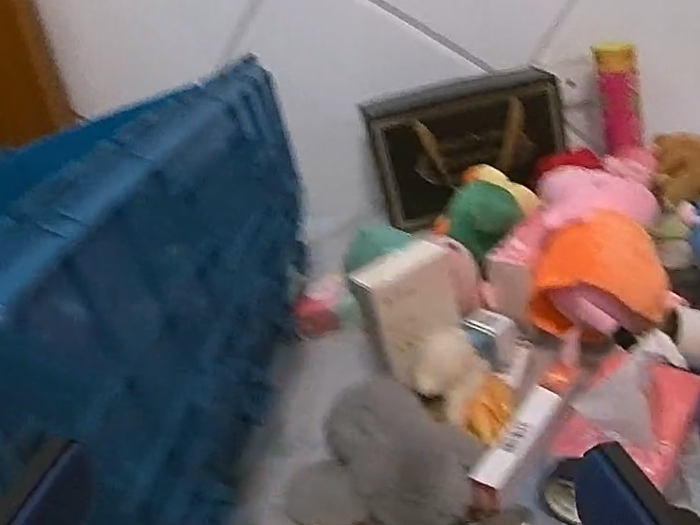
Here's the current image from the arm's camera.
Q1. If the robot turns its camera a little to the left, does the big blue plastic storage crate at (96, 281) move toward the middle of the view?
A1. yes

Q2. To centre the big blue plastic storage crate at (96, 281), which direction would be productive to pan, right or left?
A2. left

